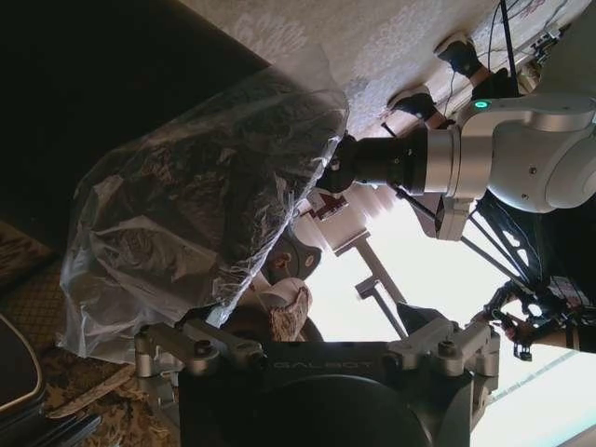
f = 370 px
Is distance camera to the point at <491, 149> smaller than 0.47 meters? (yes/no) Yes.
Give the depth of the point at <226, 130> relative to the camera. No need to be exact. 0.2 meters.
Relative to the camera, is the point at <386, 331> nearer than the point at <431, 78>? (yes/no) No.
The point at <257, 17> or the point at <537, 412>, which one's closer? The point at <257, 17>.
